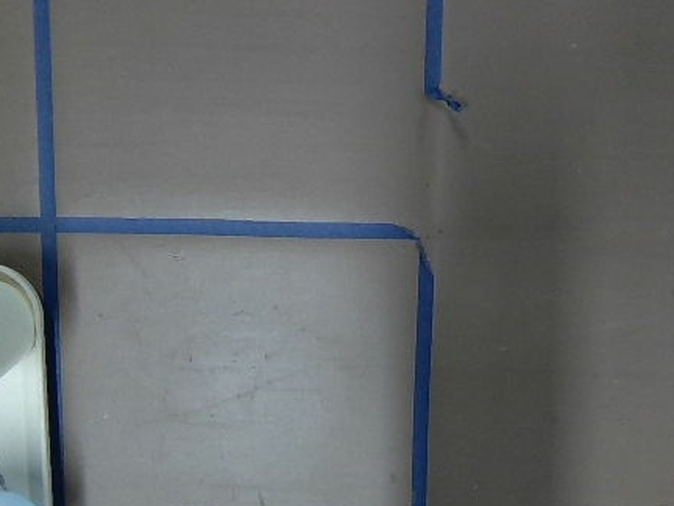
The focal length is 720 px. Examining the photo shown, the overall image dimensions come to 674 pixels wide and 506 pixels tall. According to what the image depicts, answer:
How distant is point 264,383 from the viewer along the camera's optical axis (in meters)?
0.474

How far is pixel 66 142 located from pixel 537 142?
0.963 ft

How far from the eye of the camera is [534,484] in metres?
0.469

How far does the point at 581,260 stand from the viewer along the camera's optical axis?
17.73 inches

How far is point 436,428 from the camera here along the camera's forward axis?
46.9 cm

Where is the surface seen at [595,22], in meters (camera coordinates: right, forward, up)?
(0.157, 0.434, 0.140)

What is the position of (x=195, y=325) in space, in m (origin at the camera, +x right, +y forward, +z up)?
(-0.091, 0.472, -0.047)

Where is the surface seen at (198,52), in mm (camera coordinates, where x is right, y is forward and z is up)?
(-84, 452, 123)

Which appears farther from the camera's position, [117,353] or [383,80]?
[117,353]

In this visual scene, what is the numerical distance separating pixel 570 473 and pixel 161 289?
0.960 feet

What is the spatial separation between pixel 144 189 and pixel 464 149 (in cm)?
20.2

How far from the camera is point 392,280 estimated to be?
1.510 ft

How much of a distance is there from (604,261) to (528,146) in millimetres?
88

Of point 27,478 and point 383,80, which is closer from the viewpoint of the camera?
point 383,80

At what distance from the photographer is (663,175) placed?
17.37 inches

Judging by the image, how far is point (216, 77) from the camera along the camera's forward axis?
45.3 centimetres

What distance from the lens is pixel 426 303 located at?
46.1 centimetres

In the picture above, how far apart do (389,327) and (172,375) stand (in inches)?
5.69

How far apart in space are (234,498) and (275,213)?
0.192m

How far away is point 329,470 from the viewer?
1.566 feet

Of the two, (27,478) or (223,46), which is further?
(27,478)
